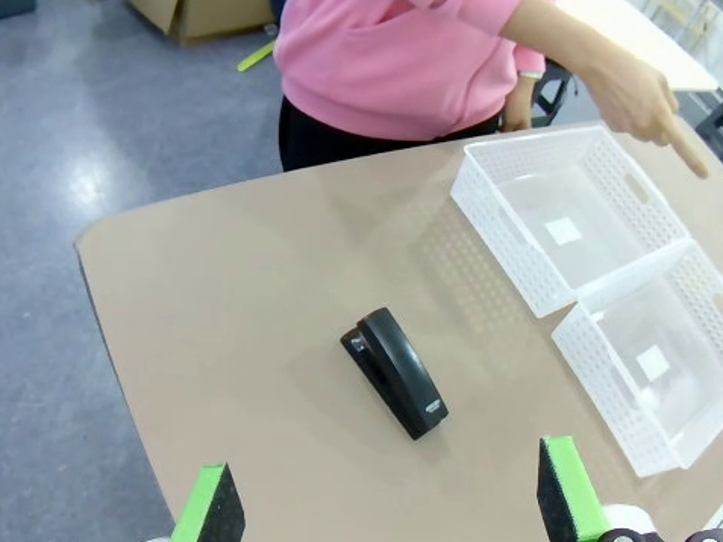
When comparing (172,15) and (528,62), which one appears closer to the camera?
(528,62)

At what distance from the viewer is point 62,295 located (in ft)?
4.544

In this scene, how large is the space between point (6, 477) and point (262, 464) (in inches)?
41.35

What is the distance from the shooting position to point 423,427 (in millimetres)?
462

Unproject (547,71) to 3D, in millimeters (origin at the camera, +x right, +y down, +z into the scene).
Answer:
(722, -781, 1967)

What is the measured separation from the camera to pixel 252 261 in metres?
0.541

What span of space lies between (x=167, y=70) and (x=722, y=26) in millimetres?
3751

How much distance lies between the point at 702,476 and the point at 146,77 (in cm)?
217.4

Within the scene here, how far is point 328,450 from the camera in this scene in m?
0.453

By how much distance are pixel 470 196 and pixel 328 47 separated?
0.881 ft

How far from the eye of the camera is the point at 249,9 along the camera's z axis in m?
2.162

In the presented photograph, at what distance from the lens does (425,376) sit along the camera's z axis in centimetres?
46.6

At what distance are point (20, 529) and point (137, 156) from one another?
48.70 inches

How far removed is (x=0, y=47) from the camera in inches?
75.79

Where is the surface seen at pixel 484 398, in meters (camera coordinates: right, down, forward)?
(0.122, 0.126, 0.526)

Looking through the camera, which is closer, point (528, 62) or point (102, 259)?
point (102, 259)

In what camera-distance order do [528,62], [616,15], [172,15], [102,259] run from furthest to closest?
[172,15], [616,15], [528,62], [102,259]

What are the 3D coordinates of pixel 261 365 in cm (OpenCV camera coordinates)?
(-8.9, 8.4, 48.1)

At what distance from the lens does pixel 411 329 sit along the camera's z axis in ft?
1.795

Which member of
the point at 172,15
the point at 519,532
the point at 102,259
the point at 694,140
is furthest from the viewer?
the point at 172,15

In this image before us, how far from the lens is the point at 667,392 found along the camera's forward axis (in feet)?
1.960

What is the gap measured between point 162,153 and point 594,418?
164.6 centimetres

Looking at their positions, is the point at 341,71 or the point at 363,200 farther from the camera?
the point at 341,71
